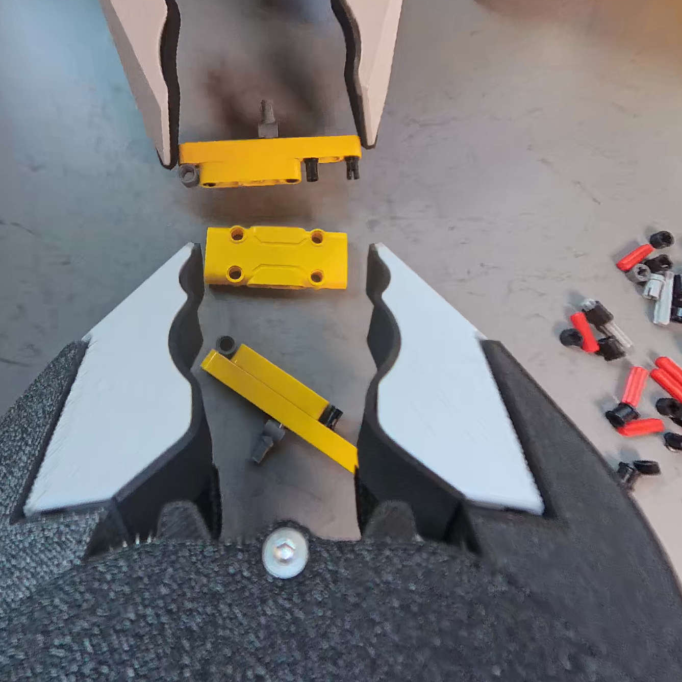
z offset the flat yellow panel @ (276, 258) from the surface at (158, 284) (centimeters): 5.2
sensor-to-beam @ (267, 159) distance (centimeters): 14.6
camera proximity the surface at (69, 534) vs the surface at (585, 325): surface at (69, 534)
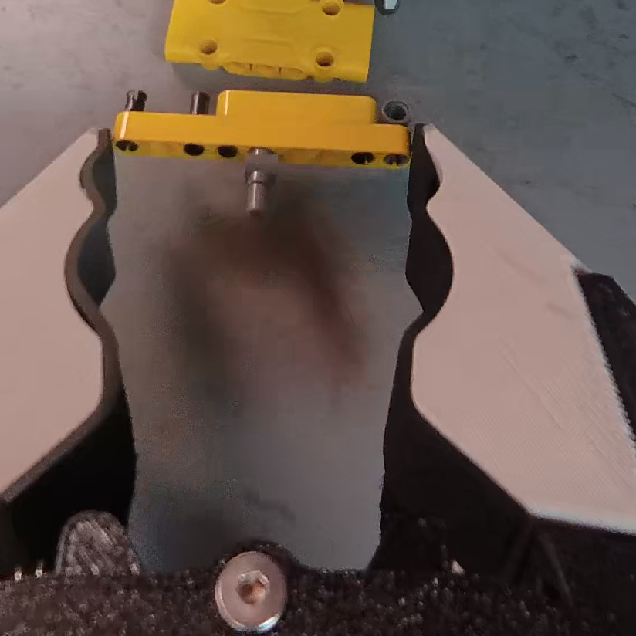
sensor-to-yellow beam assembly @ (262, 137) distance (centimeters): 13.9
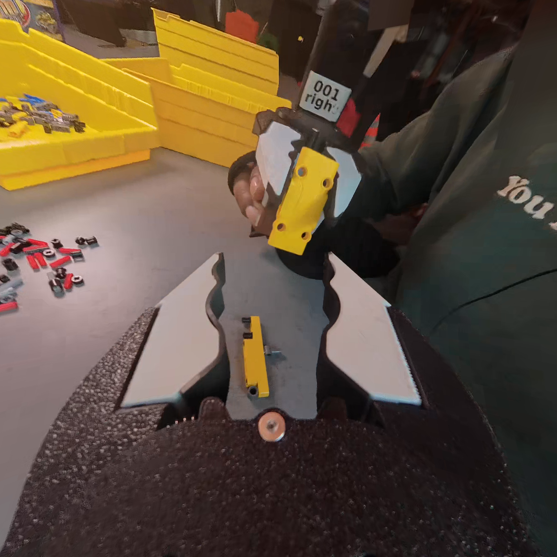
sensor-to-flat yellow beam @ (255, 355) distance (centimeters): 19.4
